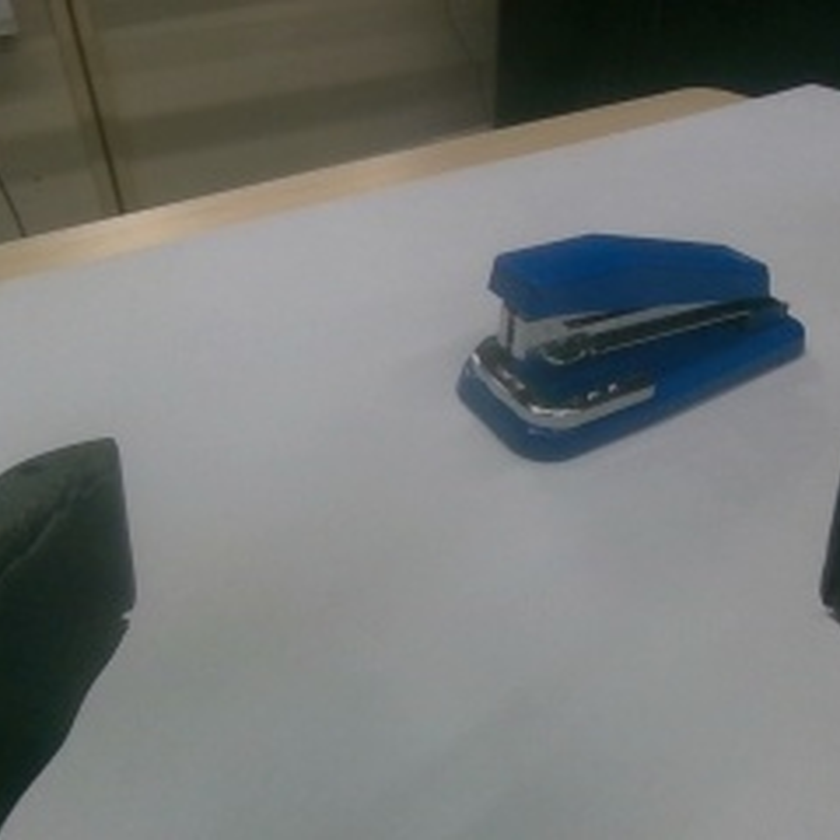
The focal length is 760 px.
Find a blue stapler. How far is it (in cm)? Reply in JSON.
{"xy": [642, 320], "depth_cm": 26.6}
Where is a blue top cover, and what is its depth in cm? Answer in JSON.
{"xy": [593, 271], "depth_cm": 23.8}
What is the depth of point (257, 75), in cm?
145.7
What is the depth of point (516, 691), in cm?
18.5
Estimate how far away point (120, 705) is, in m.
0.183
